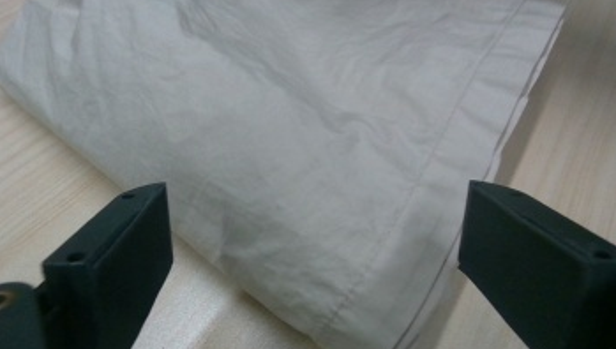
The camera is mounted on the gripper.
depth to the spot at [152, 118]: 0.15 m
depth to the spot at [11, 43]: 0.16 m
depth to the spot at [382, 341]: 0.12 m
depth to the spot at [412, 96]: 0.19 m
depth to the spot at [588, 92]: 0.22 m
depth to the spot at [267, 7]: 0.23 m
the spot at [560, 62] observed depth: 0.23 m
